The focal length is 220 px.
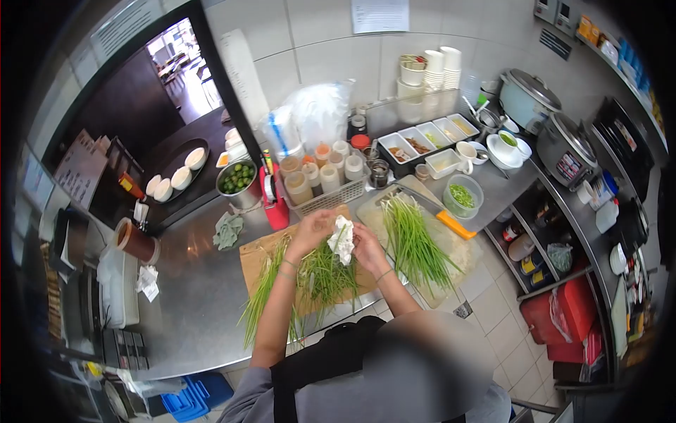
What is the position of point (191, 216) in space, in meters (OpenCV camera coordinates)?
(-0.625, 0.004, 0.723)

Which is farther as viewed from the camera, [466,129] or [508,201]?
[466,129]

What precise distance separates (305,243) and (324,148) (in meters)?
0.318

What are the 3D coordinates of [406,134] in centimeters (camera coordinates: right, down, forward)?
(24.8, -32.7, 81.1)

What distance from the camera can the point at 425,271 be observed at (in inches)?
22.26

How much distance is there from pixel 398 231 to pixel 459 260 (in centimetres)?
21.5

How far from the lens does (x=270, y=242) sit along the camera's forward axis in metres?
0.653

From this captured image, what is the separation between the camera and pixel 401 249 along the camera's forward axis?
59.5 cm

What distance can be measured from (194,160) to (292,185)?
1.897 ft

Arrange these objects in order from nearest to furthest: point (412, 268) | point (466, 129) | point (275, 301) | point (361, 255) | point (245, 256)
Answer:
point (275, 301) → point (361, 255) → point (412, 268) → point (245, 256) → point (466, 129)

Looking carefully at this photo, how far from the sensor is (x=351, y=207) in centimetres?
69.5

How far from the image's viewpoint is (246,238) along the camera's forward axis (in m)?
0.674

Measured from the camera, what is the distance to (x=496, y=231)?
4.458ft

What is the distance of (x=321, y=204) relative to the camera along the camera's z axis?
63.6cm

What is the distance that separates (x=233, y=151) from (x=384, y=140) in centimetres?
56.2

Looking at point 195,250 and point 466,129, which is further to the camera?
point 466,129

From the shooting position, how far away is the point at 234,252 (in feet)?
2.135

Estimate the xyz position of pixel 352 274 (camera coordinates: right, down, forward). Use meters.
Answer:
(0.022, 0.164, 0.589)

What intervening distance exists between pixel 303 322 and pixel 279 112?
59.4 cm

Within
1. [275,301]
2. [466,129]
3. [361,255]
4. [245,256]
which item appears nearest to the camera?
[275,301]

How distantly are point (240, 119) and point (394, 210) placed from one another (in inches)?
22.28

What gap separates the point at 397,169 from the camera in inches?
28.59
